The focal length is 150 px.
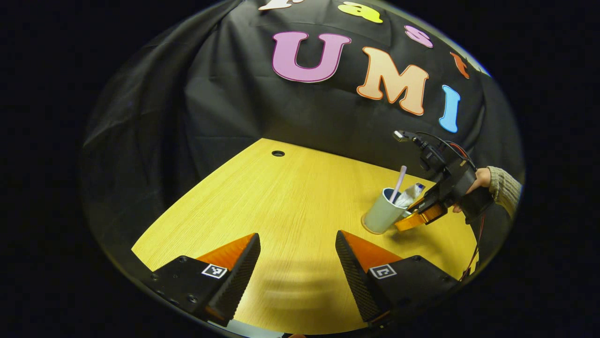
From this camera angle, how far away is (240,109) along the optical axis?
1.823 ft

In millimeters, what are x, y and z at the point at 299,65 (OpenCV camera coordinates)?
(-5, -461, 427)

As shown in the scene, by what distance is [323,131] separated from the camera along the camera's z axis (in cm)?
59.5

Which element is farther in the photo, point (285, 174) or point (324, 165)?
point (324, 165)

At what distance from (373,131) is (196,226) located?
2.235 feet

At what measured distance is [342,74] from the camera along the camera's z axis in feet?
1.411

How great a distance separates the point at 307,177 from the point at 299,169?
0.171 ft

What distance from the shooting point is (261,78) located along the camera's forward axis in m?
0.478

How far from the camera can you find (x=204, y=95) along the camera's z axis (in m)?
0.483

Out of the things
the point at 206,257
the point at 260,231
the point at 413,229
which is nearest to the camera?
the point at 206,257

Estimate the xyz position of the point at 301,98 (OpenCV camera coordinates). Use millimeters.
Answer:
(2, -332, 522)

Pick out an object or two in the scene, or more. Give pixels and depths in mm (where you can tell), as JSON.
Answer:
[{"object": "knitted sleeve", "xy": [504, 188]}, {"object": "yellow wooden desktop", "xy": [281, 202], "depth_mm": 352}, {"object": "white toothpaste tube", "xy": [410, 194]}, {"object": "pale green cup", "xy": [381, 213], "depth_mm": 279}]

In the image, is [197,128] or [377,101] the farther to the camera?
[197,128]

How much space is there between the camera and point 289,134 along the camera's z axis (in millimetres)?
628

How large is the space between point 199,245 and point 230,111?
1.935 feet

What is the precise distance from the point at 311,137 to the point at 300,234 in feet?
1.535

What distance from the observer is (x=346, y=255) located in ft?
0.326

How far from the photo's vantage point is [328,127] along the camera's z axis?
0.581 metres
